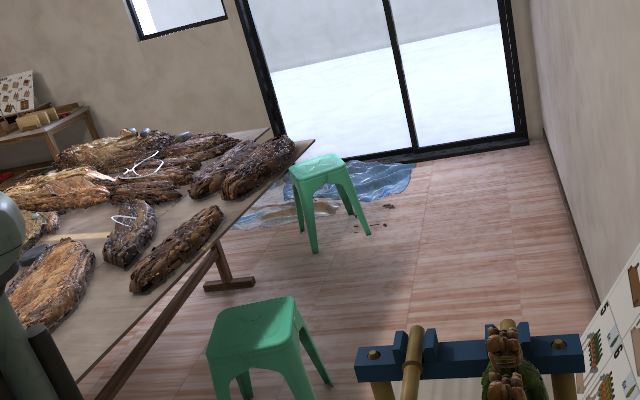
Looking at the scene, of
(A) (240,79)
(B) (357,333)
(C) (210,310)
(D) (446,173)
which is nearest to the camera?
(B) (357,333)

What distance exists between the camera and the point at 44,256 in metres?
1.985

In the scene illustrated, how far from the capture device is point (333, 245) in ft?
10.843

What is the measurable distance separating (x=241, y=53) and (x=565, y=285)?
2683 millimetres

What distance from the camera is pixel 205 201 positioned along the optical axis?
7.300ft

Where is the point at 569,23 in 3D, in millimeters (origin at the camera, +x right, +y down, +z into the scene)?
(790, -559, 1921)

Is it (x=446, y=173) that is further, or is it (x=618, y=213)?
(x=446, y=173)

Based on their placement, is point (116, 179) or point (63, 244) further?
point (116, 179)

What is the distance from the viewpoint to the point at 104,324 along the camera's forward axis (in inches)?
60.77

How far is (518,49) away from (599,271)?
6.849ft

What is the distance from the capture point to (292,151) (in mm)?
2476

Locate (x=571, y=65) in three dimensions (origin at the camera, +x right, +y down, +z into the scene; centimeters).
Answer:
(83.9, -44.8, 202.4)

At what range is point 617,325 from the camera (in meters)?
0.859

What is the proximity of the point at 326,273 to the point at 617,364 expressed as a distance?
7.386 feet

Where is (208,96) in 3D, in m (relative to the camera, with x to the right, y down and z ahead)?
(-0.804, -0.746, 4.376)

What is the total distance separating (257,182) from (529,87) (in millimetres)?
2355

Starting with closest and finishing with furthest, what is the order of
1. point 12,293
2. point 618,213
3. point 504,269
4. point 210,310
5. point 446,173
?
point 618,213, point 12,293, point 504,269, point 210,310, point 446,173

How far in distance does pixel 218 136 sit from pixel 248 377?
45.05 inches

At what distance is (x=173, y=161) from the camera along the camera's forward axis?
104.89 inches

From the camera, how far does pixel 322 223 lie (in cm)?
361.1

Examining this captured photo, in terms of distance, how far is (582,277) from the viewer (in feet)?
8.091

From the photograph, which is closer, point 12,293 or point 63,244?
point 12,293

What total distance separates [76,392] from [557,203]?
283.6cm
